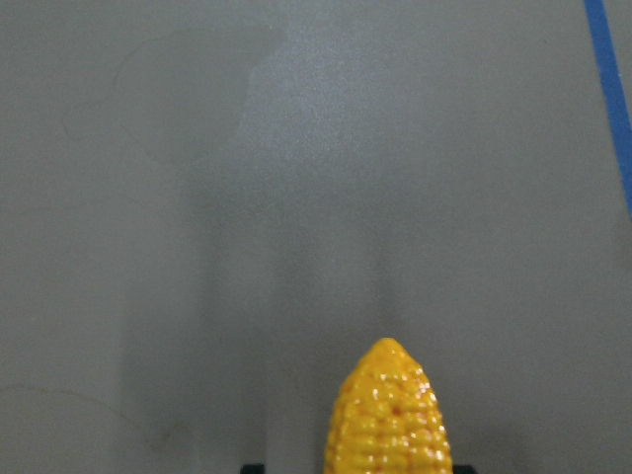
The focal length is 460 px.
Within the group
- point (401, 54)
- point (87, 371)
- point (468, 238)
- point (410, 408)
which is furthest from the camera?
point (401, 54)

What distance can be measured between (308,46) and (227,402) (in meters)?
0.16

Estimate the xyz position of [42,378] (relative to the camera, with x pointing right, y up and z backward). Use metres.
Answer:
(-0.102, -0.054, -0.170)

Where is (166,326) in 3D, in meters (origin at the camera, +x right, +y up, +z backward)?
(-0.058, -0.035, -0.177)

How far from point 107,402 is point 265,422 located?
0.06 m

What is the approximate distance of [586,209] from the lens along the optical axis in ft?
0.65

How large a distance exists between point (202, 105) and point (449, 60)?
118mm

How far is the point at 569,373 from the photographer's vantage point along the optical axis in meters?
0.18

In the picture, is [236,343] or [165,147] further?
[165,147]

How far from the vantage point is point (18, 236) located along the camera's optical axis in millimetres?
185

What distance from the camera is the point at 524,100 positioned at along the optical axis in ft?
0.70

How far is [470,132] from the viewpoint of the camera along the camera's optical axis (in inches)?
8.15

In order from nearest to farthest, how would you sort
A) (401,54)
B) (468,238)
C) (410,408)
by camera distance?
(410,408)
(468,238)
(401,54)

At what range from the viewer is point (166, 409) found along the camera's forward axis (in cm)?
16.8

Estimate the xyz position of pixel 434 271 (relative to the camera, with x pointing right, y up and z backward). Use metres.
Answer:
(0.049, -0.015, -0.188)

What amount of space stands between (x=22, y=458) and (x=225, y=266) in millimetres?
99

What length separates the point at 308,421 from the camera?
0.555ft

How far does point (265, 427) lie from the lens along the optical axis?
16.8 centimetres

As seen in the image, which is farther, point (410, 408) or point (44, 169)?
point (44, 169)

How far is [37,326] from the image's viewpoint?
0.574ft

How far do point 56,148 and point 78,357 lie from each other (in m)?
0.09

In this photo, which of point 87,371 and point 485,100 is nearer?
point 87,371

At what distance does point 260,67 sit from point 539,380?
0.588 feet
